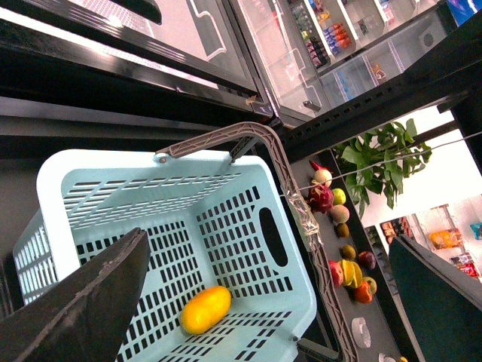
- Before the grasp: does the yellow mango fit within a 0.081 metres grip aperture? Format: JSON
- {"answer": true}
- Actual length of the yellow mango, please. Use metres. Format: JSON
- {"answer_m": 0.102}
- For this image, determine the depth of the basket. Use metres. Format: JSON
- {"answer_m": 0.545}
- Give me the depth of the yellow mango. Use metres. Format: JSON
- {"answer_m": 0.488}
